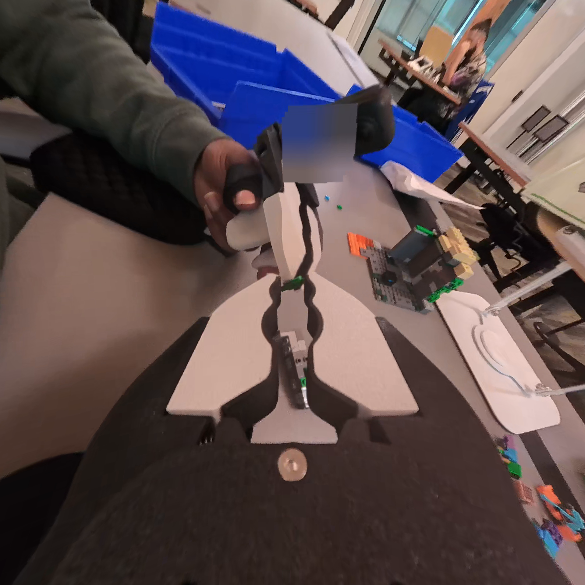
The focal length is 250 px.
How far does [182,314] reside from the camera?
228 mm

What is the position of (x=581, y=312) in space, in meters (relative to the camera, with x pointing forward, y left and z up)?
(1.231, -1.447, -0.099)

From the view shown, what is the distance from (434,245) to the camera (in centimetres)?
38.3

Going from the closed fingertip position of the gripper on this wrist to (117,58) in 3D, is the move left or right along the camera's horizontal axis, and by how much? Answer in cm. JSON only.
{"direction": "left", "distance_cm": 17.9}

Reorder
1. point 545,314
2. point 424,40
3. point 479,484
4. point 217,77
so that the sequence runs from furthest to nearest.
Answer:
point 424,40
point 545,314
point 217,77
point 479,484

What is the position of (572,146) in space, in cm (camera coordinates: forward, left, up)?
(358.2, -408.9, 213.2)

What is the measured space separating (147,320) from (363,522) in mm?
220

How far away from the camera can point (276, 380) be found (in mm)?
76

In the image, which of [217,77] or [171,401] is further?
[217,77]

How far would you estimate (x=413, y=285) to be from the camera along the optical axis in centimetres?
40.3

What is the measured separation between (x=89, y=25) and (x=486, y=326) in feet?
2.158

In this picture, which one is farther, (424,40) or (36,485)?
(424,40)

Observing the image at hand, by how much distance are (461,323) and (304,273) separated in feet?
1.216

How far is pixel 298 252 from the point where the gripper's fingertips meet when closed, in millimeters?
18

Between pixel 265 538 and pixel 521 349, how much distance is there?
587mm

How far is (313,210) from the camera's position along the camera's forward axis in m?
0.223

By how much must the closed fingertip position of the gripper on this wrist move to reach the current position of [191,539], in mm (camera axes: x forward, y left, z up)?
(-104, 17, -49)

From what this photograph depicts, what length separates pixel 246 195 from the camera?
0.164 metres

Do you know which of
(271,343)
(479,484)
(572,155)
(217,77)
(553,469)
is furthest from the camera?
(572,155)

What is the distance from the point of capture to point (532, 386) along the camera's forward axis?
1.271 ft

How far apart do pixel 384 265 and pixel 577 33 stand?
233.51 inches

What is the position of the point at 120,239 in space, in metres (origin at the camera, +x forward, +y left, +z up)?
(0.243, 0.170, 0.052)

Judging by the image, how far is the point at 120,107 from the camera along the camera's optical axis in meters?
0.242

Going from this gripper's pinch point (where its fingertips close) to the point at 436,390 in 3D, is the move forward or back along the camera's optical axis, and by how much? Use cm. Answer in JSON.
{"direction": "back", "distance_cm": 7.6}

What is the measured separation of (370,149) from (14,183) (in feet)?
1.177

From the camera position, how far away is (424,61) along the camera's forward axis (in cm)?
258.7

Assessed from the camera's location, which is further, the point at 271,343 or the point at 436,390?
the point at 271,343
